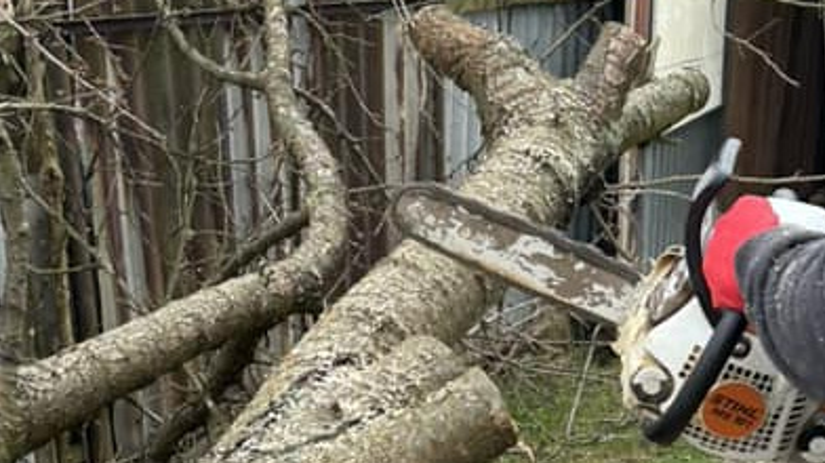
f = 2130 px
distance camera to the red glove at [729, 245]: 71.3 in.
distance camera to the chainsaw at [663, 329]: 74.4 in.
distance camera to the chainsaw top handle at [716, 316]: 72.6 in.
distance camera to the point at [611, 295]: 79.5 in.
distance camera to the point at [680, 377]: 74.1 in.
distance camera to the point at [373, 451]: 69.5 in.
